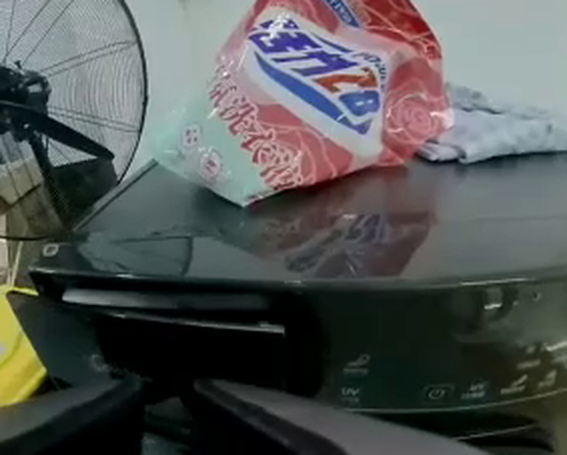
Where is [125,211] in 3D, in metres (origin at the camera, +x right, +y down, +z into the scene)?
(-0.147, -0.016, 0.256)

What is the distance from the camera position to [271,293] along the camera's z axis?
153 millimetres

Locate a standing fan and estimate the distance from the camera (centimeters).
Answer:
[13, 95], 47.1 centimeters

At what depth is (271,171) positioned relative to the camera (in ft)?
0.75

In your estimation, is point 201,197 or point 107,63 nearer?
point 201,197

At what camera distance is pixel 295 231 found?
197 mm

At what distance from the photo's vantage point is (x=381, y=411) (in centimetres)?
18.1

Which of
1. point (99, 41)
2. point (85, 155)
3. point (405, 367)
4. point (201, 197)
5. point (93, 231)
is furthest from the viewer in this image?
point (85, 155)

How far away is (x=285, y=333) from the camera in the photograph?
0.16 meters

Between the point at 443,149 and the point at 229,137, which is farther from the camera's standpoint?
the point at 443,149

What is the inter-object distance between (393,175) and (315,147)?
0.250 feet

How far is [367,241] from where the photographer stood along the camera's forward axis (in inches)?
7.03

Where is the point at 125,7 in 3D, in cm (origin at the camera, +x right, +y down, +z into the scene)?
(-29.2, -47.6, 49.2)

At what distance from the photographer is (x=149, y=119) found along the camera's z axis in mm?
823

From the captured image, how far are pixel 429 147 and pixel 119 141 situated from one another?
2.064ft

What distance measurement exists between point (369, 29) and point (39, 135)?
773 millimetres

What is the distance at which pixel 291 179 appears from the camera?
23.5 cm

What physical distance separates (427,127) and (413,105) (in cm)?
2.4
